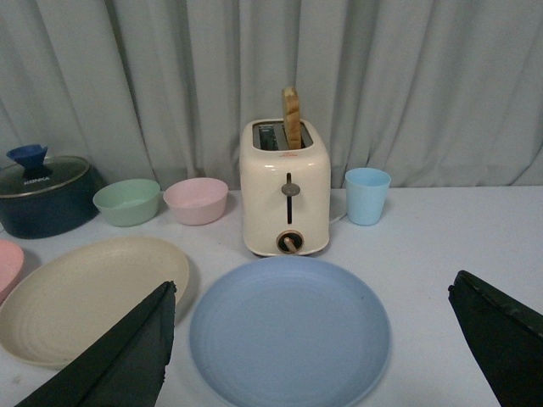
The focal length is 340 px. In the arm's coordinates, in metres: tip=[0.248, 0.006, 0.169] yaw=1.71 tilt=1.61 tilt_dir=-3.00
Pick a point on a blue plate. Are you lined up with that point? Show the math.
Blue plate: at (288, 331)
Spot straight below the gripper: below the image
Offset right in the image ~ 0.003 m
Offset up in the image ~ 0.207 m
Image right, in the arm's axes = (cos(yaw), sin(yaw)) = (cos(1.71), sin(1.71)) = (-0.139, 0.990)
Image up, in the arm's axes = (-sin(yaw), cos(yaw)) = (-0.990, -0.139)
Move = offset right * image right + offset up * image up = 0.003 * (-0.139, 0.990) + 0.207 * (-0.990, -0.139) = (-0.205, -0.026) m
Goal = tip + move = (0.248, 0.006) + (-0.205, -0.026) = (0.043, -0.020) m
Length of the move = sqrt((-0.205)**2 + (-0.026)**2) = 0.207 m
Lined up (within 0.02 m)? 0.207 >= 0.02, so no
